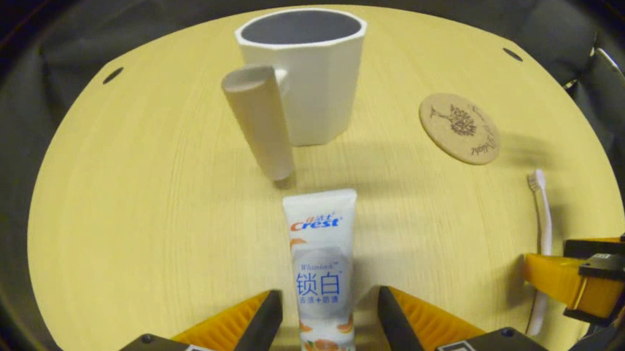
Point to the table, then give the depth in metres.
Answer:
[135, 223], 0.171 metres

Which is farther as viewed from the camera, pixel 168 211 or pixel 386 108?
pixel 386 108

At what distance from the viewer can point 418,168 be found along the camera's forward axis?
0.605ft

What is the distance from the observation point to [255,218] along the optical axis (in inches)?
6.65

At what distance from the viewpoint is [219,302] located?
13.8 centimetres

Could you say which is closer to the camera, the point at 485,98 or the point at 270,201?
the point at 270,201

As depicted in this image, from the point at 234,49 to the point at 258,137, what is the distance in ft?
0.93

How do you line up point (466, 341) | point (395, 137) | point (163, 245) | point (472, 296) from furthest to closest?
point (395, 137)
point (163, 245)
point (472, 296)
point (466, 341)

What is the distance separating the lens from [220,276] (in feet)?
0.49

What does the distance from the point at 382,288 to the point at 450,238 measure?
7.4cm

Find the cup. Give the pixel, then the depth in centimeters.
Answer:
[302, 77], 12.7 centimeters

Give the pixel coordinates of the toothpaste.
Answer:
(322, 282)

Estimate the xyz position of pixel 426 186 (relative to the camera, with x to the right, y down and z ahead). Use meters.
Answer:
(0.095, 0.009, 0.176)

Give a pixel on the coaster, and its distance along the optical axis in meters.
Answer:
[459,127], 0.201 meters

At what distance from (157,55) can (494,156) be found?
1.950 ft

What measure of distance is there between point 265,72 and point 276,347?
0.635 feet

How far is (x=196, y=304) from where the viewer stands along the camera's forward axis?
137 millimetres

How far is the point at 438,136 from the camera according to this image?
19.6 centimetres

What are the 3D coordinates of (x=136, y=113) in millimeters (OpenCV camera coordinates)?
(-248, -106, 246)

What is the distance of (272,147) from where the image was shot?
0.12m

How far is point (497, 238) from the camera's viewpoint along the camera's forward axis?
0.491 feet
